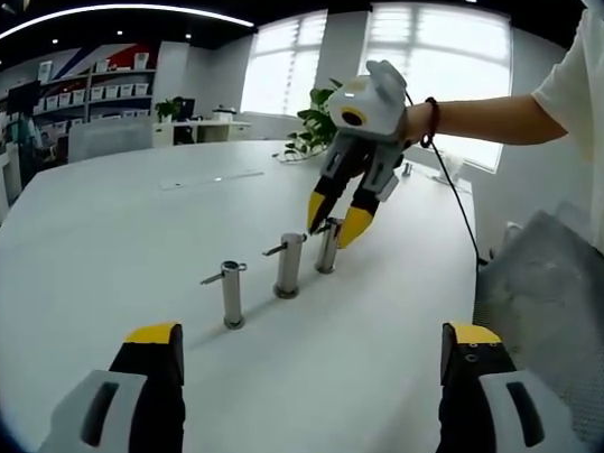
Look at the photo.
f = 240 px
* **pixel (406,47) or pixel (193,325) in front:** Pixel (193,325).
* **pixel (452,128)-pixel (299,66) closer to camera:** Pixel (452,128).
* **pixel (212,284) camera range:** 233 mm.
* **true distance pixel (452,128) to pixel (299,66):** 3539 mm.
